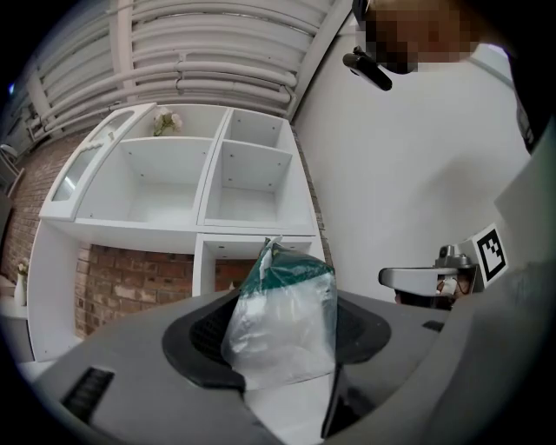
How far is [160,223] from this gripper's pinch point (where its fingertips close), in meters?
0.289

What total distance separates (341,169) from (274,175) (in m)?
0.395

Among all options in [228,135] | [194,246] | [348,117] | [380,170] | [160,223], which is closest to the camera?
[160,223]

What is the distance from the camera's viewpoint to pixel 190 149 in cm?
37.7

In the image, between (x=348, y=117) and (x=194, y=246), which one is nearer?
(x=194, y=246)

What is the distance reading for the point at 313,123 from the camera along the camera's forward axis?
918mm

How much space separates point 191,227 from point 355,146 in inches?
30.39

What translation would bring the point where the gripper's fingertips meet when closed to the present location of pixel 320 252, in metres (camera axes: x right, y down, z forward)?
(0.100, 0.026, 0.211)

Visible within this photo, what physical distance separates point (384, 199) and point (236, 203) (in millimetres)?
624

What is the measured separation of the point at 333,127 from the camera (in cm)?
70.8

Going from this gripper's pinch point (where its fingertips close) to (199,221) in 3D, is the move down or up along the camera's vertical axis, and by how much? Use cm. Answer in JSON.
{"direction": "up", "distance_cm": 5.4}

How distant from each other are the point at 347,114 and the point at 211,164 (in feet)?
2.639

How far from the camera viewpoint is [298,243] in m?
0.326

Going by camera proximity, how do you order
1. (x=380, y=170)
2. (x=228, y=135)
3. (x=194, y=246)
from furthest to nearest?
(x=228, y=135) > (x=380, y=170) > (x=194, y=246)

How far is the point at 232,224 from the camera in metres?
0.277

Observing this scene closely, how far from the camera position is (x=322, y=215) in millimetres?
794

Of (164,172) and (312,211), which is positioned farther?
(164,172)

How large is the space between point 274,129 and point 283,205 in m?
0.444

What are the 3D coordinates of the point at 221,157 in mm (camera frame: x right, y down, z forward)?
(-191, -215, 397)

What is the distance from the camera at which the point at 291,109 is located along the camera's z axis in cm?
99.4

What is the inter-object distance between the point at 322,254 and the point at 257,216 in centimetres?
34.2

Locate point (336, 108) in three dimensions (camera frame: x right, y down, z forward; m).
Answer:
(0.388, -0.749, 0.663)

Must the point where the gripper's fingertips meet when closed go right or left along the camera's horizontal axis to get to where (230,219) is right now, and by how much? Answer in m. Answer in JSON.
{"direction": "left", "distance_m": 0.204}

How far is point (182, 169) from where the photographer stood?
17.53 inches

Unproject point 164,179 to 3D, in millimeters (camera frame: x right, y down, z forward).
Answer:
(-508, -189, 467)

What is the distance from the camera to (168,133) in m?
0.459
